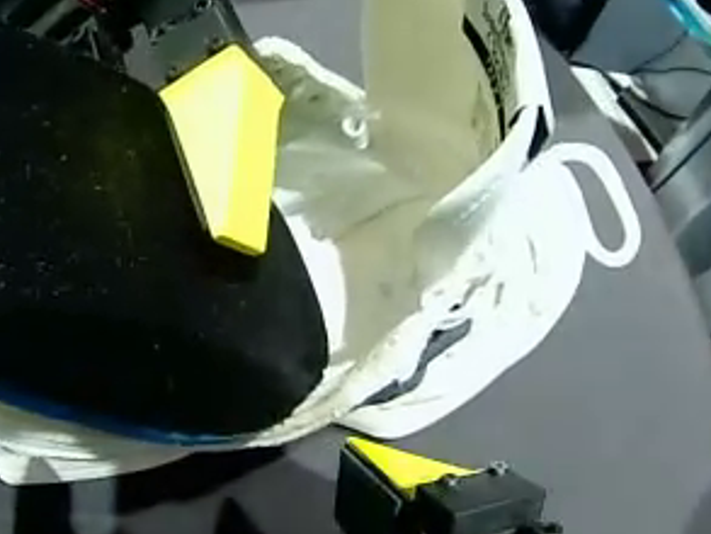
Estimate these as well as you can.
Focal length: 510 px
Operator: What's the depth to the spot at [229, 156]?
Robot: Around 96 mm
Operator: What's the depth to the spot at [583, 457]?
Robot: Around 248 mm
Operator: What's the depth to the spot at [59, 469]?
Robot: Around 155 mm
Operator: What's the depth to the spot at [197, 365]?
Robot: Around 79 mm
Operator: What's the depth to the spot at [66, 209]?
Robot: Around 62 mm
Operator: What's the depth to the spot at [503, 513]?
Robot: Around 80 mm
